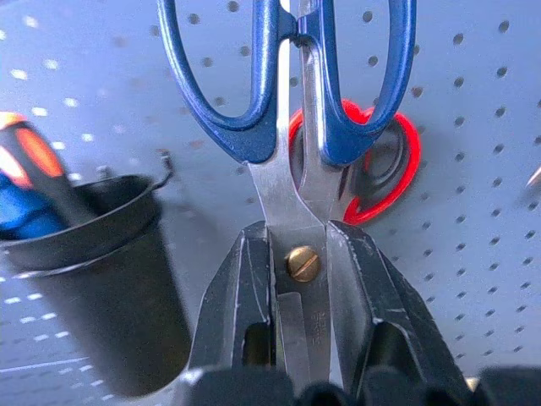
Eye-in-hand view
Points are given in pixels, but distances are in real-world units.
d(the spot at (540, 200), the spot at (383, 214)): 106 mm
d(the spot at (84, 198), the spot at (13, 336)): 213 mm
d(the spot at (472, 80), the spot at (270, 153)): 172 mm
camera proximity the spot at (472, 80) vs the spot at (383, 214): The spot at (472, 80)
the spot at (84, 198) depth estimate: 196 mm
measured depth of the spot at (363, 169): 207 mm
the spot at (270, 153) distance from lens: 86 mm
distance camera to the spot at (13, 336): 308 mm
